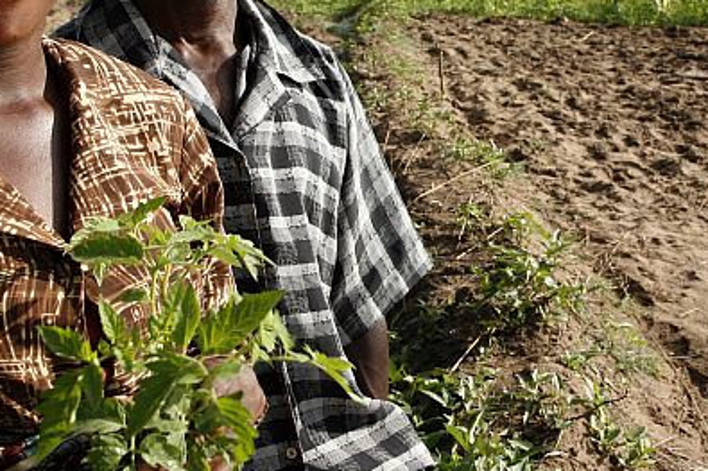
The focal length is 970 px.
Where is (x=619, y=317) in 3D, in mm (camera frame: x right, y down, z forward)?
(1188, 366, 4285)

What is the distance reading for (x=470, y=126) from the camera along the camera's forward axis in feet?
22.6

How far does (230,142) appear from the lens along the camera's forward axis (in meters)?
1.84

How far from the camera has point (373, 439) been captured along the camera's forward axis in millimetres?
1920

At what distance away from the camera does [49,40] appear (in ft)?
4.83

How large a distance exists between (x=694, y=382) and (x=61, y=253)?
3284 millimetres

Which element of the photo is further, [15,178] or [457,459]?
[457,459]

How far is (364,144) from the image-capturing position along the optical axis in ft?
7.02

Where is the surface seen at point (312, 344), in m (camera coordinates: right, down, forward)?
(-0.07, 0.20, 1.88)

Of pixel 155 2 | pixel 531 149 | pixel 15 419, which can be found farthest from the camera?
pixel 531 149

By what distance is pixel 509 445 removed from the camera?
2.76m

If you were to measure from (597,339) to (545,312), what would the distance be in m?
0.25

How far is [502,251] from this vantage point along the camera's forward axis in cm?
400

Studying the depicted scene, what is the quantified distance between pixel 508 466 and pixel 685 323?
2066 millimetres

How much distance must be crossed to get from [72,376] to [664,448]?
2815mm

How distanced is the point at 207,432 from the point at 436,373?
2.22 m

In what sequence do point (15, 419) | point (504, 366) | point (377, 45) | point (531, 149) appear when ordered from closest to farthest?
1. point (15, 419)
2. point (504, 366)
3. point (531, 149)
4. point (377, 45)

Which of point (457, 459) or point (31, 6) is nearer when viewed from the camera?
point (31, 6)

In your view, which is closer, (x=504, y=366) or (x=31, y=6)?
(x=31, y=6)

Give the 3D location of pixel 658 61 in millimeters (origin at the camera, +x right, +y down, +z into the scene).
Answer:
(3035, -1723, 9273)

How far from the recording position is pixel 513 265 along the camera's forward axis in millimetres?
3825

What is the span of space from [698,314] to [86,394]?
3.97m

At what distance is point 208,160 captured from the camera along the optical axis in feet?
5.04
